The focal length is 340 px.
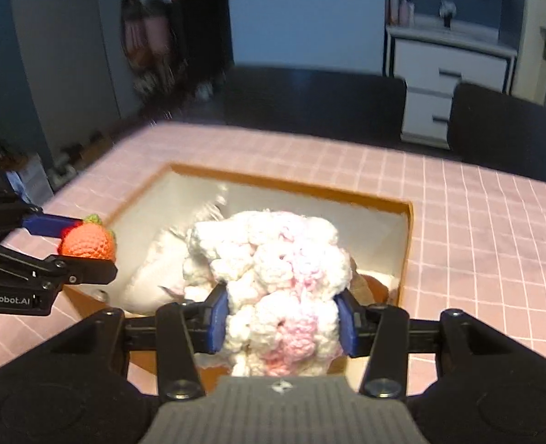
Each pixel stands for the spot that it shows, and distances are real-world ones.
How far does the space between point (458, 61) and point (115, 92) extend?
248.7cm

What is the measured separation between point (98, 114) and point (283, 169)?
2371mm

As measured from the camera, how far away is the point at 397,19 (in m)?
1.802

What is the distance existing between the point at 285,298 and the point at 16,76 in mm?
2401

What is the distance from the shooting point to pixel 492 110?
0.576 meters

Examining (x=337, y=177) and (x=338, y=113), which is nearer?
(x=337, y=177)

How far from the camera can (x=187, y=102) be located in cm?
290.7

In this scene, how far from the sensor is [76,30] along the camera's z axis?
1.903 meters

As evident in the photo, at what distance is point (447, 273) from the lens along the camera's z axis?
39.3cm

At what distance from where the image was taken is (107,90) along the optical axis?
2.373 m

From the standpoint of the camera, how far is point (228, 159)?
2.082 feet

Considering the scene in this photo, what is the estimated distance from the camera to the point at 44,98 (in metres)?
1.847

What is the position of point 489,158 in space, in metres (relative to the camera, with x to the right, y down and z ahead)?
(0.447, -0.127, 0.601)

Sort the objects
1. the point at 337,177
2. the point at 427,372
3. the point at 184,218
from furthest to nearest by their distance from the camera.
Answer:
the point at 337,177 > the point at 184,218 > the point at 427,372

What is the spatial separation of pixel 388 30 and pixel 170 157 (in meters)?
1.535

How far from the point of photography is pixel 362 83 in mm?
640

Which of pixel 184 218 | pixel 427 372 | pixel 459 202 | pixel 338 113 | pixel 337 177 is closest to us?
pixel 427 372

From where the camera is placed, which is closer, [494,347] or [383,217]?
[494,347]

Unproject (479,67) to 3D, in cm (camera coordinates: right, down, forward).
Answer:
(111.6, -82.9, 147.9)

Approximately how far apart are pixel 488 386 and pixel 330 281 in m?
0.073

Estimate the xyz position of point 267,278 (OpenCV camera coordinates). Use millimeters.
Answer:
(-2, 20, 119)

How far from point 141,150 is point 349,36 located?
1.414 meters

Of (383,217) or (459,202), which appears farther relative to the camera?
(459,202)
